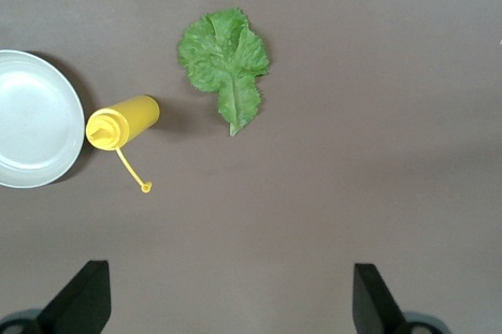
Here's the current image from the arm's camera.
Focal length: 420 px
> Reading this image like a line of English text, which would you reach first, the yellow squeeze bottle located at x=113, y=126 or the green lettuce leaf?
The yellow squeeze bottle
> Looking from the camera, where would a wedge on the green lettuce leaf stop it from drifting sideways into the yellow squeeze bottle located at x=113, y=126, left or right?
Left
